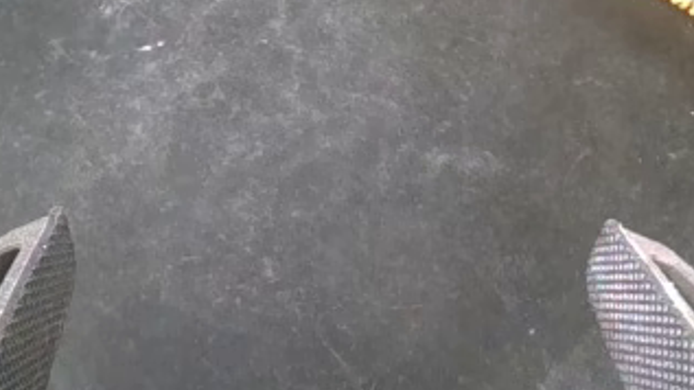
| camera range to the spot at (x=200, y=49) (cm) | 29.7 |
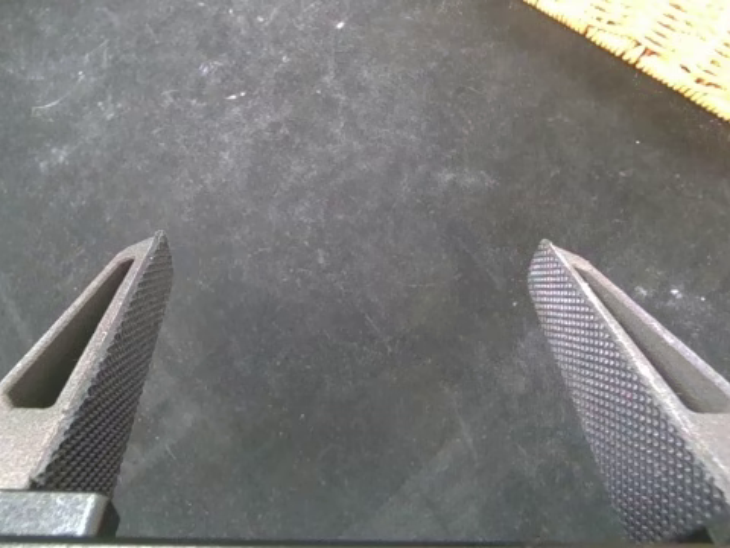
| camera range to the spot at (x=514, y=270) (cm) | 23.2 |
